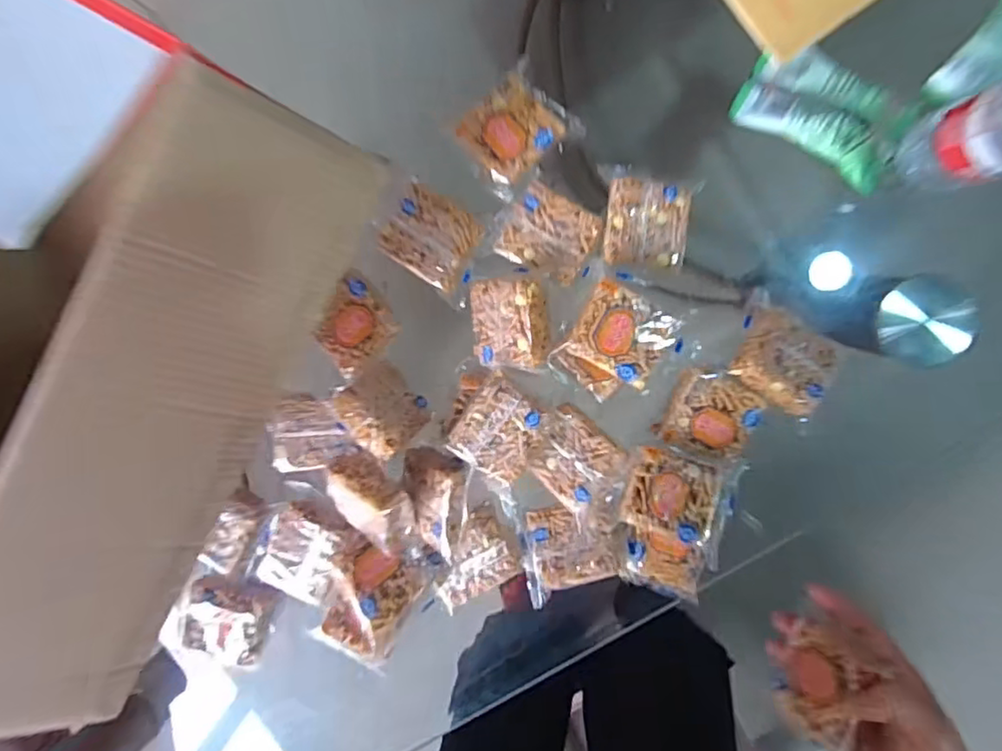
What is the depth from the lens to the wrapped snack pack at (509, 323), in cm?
51.3
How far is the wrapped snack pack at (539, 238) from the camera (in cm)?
51.6
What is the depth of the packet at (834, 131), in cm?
49.9
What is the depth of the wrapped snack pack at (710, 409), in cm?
52.0
